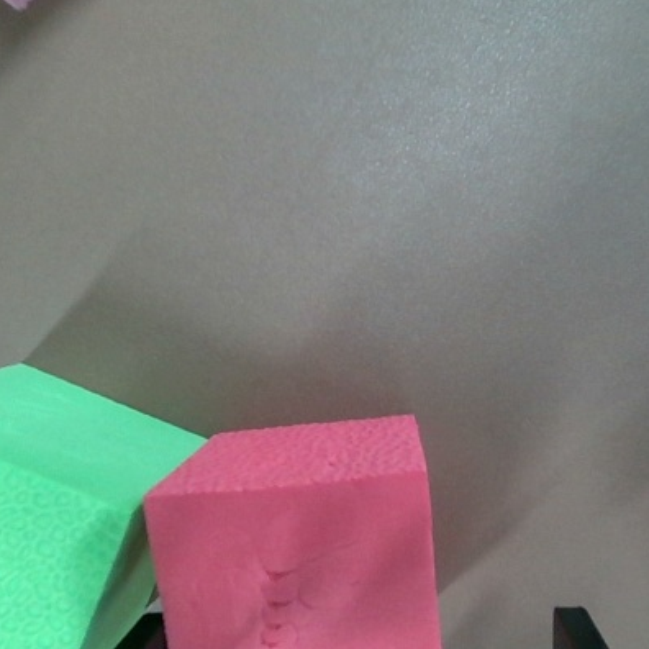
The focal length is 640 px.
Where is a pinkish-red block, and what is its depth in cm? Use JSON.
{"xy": [294, 546], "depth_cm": 13.4}
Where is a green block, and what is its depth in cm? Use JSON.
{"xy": [17, 476], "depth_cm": 12.8}
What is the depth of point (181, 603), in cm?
13.6
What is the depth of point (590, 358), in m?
0.189
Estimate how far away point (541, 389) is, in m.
0.190
